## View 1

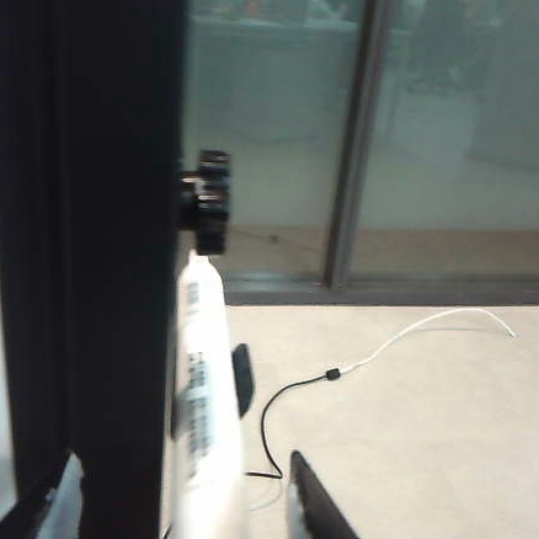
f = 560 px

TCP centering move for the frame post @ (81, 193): left by 20 millimeters; up by 36 millimeters
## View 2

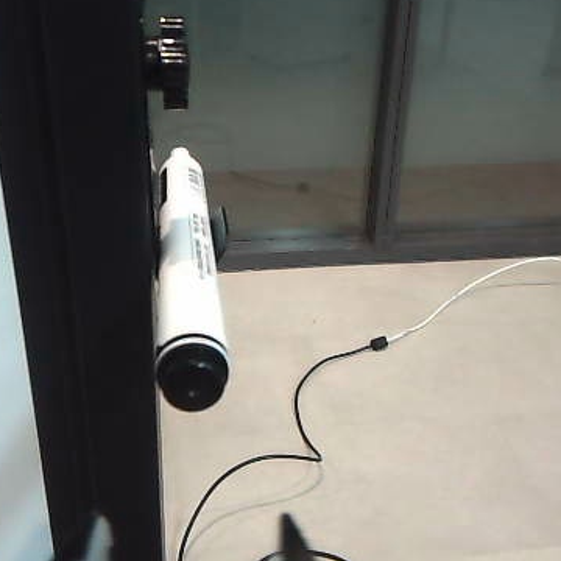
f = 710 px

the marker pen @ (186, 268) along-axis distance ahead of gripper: 84 millimeters
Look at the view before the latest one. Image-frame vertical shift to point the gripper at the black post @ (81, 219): up
